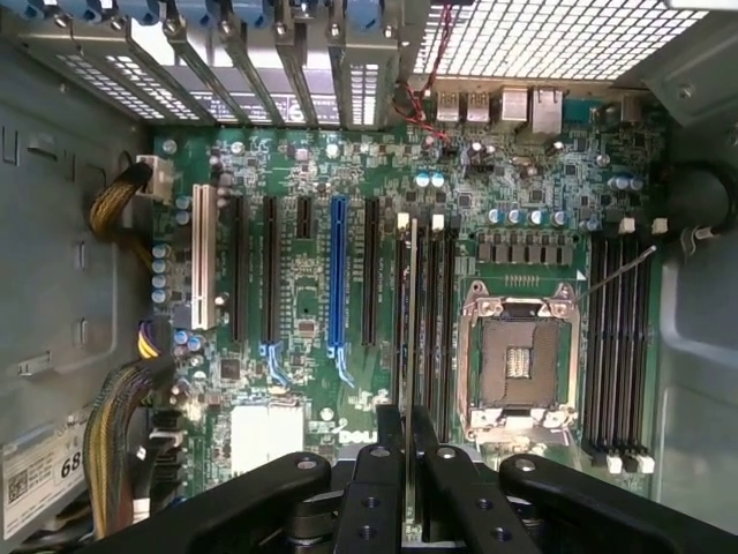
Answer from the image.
Okay, the point at x=110, y=40 versus the point at x=265, y=531: which one's closer to the camera? Answer in a sentence.
Answer: In the comparison between the point at x=110, y=40 and the point at x=265, y=531, the closer to the camera is the point at x=265, y=531.
Would the point at x=542, y=92 be more than 40cm from the camera in this shot?
Answer: no
distance camera the point at x=284, y=342
(in centimeters) Answer in a sentence.
Answer: By my estimate, the point at x=284, y=342 is 28.7cm from the camera.
Give an estimate of the distance between the point at x=542, y=92 and the point at x=265, y=531. (in centimeters) Answer in a sentence.
Answer: Taking depth into account, the point at x=542, y=92 and the point at x=265, y=531 are 25.4cm apart.
What's the camera depth reading for the point at x=465, y=179, in centimeters? Answer in a sentence.
Answer: In this image, the depth of the point at x=465, y=179 is roughly 28.4cm.
